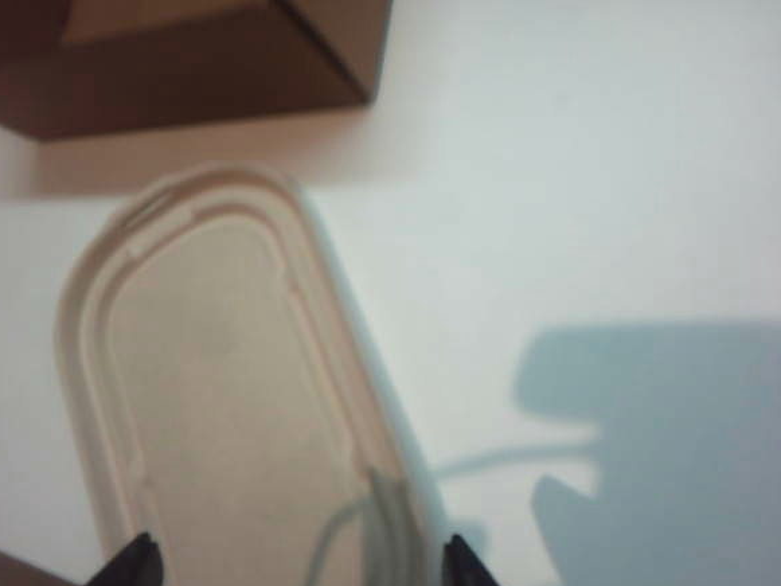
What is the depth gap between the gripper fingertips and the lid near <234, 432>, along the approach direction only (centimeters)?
10.2 centimeters.
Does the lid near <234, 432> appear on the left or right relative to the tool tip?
Left.
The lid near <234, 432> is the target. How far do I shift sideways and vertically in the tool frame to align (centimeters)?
3.8 centimeters to the left; 6.7 centimeters down.
